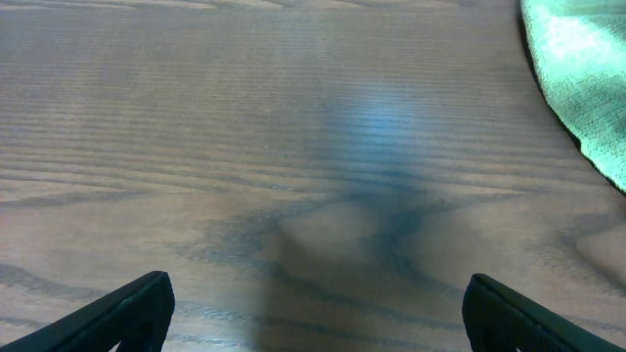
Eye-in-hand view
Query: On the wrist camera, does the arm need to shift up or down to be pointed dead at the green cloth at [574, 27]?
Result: up
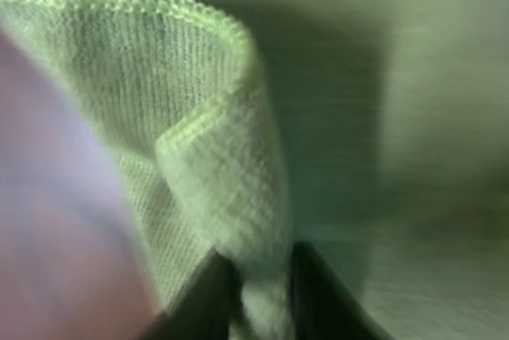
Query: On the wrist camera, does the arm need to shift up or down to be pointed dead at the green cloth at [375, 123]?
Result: up
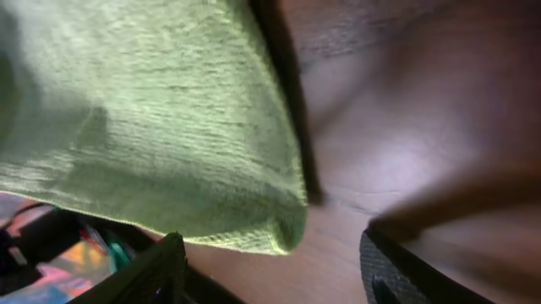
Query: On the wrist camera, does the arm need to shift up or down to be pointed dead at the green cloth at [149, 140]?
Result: up
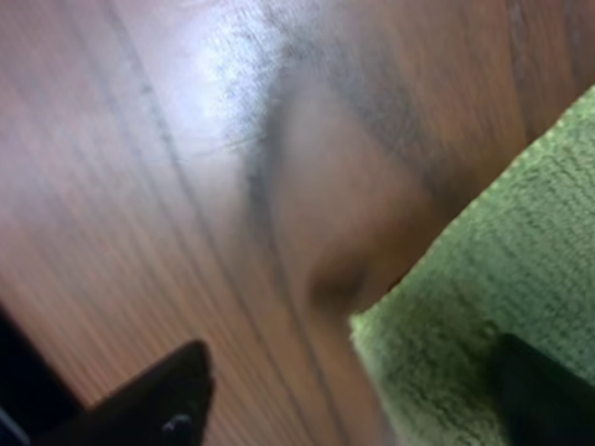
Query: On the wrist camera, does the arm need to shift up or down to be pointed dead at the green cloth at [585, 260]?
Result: up
